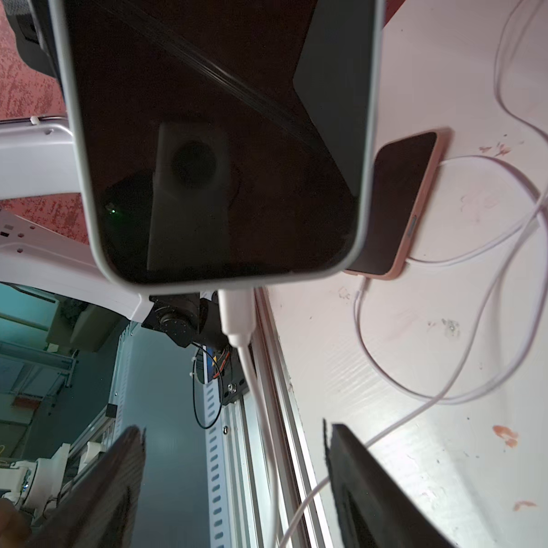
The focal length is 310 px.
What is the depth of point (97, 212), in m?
0.077
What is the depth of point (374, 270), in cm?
30.4
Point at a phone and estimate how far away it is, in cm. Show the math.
Location: (408, 158)
Opposite edges: (368, 276), (416, 134)
Span in the image = √((416 − 368)² + (276 − 134)²) = 150 px
True span ≈ 15.0 cm
Depth = focal length × true span / span in the image = 310 × 15.0 / 150 = 31.0 cm
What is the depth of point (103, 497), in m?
0.066
